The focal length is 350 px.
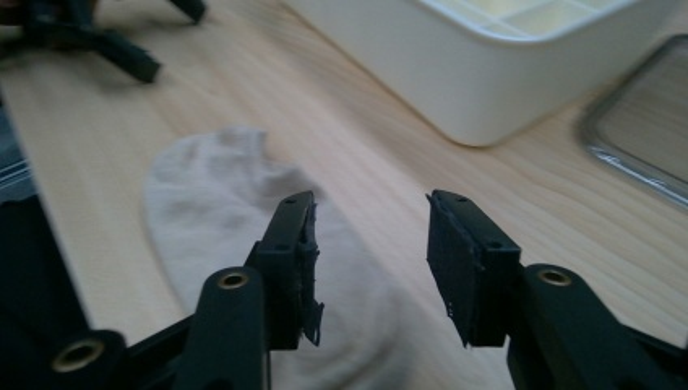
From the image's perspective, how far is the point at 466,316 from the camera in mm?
75

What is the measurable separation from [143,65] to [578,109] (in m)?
0.317

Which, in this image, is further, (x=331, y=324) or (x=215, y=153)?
(x=215, y=153)

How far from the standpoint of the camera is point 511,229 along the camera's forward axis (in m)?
0.187

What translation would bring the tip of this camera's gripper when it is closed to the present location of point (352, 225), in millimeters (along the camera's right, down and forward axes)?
(-4, 10, 78)

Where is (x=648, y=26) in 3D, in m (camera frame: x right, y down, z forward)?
(0.193, -0.106, 0.223)

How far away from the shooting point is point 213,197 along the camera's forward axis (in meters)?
0.203

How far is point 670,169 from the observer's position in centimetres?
20.9

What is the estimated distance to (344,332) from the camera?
0.156 meters

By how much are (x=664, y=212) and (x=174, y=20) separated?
1.356 ft

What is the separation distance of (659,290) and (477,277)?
15.8 cm

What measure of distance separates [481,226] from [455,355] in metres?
0.096

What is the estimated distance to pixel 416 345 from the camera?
152 mm

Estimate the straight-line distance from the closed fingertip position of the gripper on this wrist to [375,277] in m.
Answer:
0.069

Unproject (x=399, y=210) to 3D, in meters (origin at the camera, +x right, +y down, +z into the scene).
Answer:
(0.031, 0.009, 0.196)

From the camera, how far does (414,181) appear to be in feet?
0.686

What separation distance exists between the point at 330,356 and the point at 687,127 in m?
0.272

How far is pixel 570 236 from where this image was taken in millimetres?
184

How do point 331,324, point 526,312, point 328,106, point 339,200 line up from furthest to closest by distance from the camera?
point 328,106
point 339,200
point 331,324
point 526,312

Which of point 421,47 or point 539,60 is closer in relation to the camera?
point 539,60

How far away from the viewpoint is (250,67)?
0.941ft

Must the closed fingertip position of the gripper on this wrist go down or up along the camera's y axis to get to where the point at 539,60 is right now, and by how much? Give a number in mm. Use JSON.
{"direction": "up", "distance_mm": 73}

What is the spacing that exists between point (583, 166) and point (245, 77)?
0.245 m

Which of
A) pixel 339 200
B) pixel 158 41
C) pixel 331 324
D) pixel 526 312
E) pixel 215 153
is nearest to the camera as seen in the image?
pixel 526 312

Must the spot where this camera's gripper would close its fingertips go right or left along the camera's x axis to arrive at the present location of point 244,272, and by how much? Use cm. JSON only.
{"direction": "left", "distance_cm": 2.8}

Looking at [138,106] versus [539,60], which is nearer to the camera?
[539,60]

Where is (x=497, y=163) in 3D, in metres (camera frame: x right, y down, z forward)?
(0.095, -0.019, 0.217)
